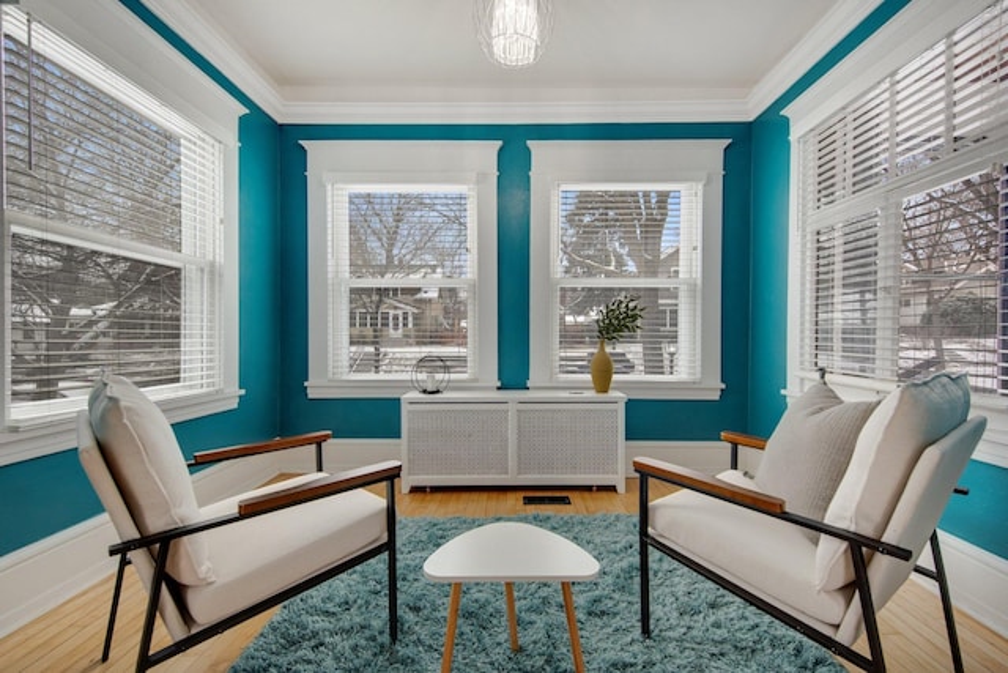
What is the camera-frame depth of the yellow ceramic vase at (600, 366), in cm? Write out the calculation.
Edge pixels: (602, 339), (602, 393)
Real size across the line of sight ≈ 38.5 cm
Apparent size = 393 − 339 = 54 px
Focal length ≈ 460 px
Depth = focal length × real size / apparent size = 460 × 38.5 / 54 = 328.0 cm
